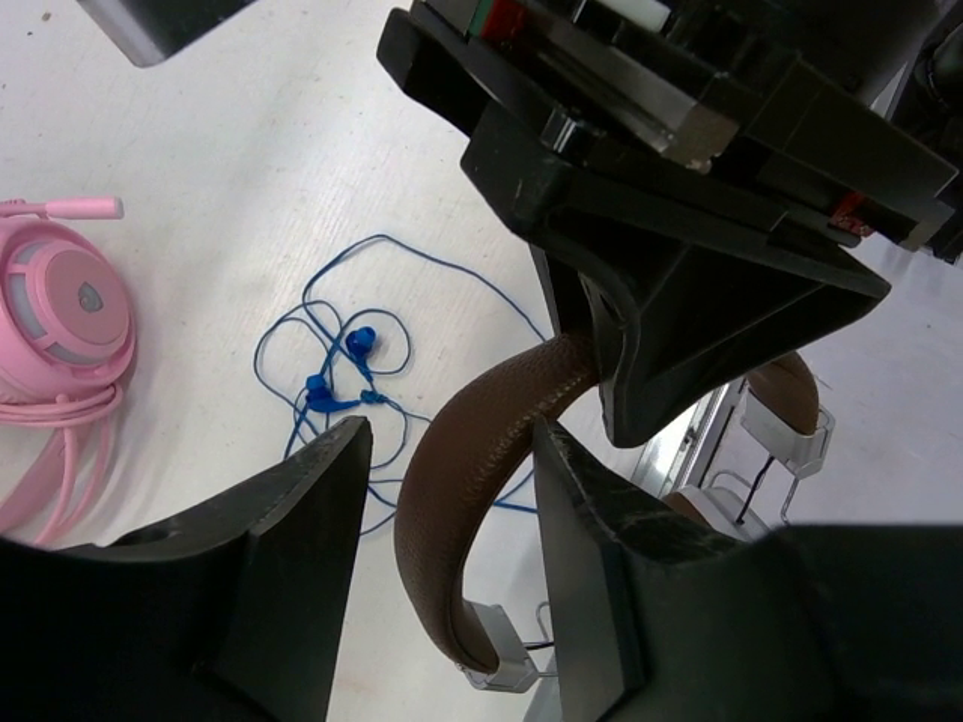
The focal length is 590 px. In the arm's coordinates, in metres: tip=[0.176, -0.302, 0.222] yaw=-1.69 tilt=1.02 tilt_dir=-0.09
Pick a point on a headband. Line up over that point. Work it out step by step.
Headband: pixel (495, 399)
Spot straight below the gripper: (452, 434)
Offset right in the picture ≈ 0.012 m
Offset up in the picture ≈ 0.008 m
Picture right, in the arm's axes = (cos(yaw), sin(yaw)) = (cos(-1.69), sin(-1.69)) = (-0.119, -0.993)
Picture up, in the arm's axes = (-sin(yaw), cos(yaw)) = (0.993, -0.119)
Move = offset right · picture right + offset up · picture up = 0.012 · (-0.119, -0.993) + 0.008 · (0.993, -0.119) = (0.007, -0.013) m
Target = tip + move = (0.176, -0.302) + (0.007, -0.013) = (0.183, -0.315) m
Distance to move = √(0.007² + (-0.013)²) = 0.015 m
Lined up before the move (within 0.02 m)? 0.015 < 0.02, so yes
